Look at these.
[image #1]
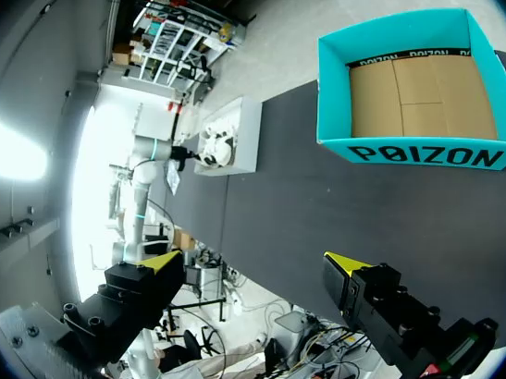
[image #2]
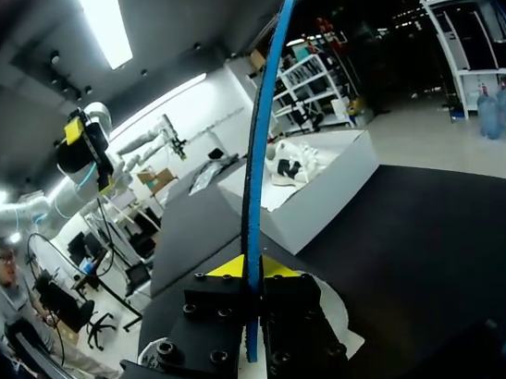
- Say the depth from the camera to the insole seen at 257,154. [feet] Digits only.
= 0.3
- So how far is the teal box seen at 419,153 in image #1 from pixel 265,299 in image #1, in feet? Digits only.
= 6.0
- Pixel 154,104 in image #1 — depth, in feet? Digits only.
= 14.8
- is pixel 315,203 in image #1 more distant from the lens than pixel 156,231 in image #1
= no
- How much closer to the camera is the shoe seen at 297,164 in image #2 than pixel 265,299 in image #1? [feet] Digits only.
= 3.9
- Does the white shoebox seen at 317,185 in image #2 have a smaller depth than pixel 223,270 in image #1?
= yes
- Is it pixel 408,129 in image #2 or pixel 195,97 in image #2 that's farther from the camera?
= pixel 195,97 in image #2
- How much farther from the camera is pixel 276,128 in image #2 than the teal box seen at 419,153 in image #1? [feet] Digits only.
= 15.8
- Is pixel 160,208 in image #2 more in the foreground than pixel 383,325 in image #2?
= no
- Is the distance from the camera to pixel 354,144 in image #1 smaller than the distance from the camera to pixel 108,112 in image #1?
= yes
